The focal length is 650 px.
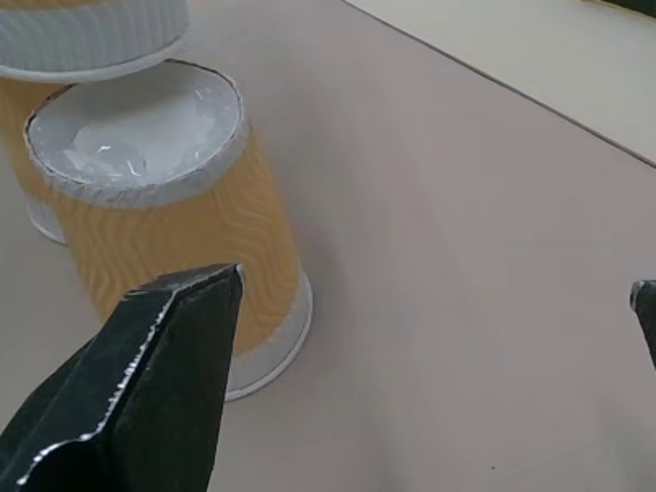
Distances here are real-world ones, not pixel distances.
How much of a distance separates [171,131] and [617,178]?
0.187 meters

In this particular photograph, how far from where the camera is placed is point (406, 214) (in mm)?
254

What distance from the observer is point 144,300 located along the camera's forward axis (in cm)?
7.7

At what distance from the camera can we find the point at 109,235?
161mm

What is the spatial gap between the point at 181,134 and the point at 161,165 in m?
0.010

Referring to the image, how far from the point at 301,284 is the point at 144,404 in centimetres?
15.2

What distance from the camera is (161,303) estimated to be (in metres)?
0.076

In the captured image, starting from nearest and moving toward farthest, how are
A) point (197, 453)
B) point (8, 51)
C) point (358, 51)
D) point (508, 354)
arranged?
point (197, 453) → point (8, 51) → point (508, 354) → point (358, 51)

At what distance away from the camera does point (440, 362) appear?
0.692 feet

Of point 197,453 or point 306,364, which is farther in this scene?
point 306,364

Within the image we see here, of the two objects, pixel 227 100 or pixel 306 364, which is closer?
pixel 227 100

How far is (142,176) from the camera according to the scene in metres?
0.152

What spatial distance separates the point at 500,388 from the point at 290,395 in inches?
2.67

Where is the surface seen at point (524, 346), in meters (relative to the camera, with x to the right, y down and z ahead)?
(0.067, 0.034, 0.212)

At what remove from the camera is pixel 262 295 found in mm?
188

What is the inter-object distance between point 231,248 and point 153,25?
6.0 cm

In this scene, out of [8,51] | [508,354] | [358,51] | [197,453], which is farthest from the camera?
[358,51]

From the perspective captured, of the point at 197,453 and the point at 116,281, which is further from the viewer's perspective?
the point at 116,281

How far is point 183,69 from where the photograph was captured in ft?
0.568

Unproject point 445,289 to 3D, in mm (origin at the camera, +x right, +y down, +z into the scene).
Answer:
(42, 16, 230)

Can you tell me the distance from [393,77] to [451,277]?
0.125 m

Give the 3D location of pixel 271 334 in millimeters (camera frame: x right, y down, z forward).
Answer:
(-17, 27, 200)

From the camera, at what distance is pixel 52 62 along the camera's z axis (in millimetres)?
163
